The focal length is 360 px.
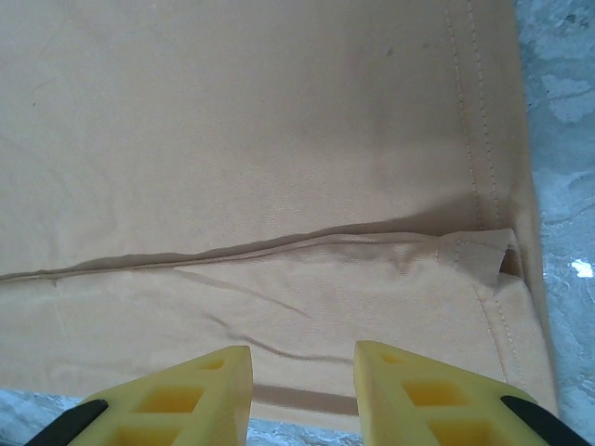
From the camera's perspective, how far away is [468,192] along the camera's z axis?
5.03 inches

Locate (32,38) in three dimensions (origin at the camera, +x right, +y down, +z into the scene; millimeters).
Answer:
(-126, -88, 170)

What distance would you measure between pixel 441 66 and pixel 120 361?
0.848 ft

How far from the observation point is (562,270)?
0.127 metres

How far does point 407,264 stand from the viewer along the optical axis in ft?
0.476

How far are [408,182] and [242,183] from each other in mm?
70

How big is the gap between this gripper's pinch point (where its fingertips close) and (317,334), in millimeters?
85

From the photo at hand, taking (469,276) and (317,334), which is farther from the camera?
(317,334)

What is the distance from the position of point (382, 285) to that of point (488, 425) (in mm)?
96

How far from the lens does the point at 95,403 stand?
64 millimetres

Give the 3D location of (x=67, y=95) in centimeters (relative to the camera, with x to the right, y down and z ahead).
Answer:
(-11.3, -6.3, 17.6)

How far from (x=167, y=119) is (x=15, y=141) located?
0.357 feet

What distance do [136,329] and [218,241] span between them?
10.0 centimetres

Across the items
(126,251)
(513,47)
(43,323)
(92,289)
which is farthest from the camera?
(43,323)

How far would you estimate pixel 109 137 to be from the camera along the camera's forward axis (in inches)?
6.94

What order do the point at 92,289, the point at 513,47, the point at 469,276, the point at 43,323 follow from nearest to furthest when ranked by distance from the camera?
the point at 513,47 → the point at 469,276 → the point at 92,289 → the point at 43,323

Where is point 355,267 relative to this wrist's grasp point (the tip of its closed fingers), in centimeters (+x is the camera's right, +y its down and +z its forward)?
(2.3, -1.7, 6.1)

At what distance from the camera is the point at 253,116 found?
146mm

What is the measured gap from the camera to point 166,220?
0.601ft

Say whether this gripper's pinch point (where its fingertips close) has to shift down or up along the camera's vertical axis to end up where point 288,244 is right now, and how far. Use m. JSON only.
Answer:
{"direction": "up", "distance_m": 0.026}

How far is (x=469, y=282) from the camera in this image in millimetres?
138

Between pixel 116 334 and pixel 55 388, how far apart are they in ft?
0.392

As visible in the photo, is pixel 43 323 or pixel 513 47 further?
pixel 43 323

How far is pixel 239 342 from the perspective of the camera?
19.8 cm

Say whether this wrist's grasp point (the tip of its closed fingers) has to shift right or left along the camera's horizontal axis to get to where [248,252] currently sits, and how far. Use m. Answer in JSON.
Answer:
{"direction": "left", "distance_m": 0.025}

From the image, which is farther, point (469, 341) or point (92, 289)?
point (92, 289)

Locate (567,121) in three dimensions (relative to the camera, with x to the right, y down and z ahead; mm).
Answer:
(82, -31, 110)
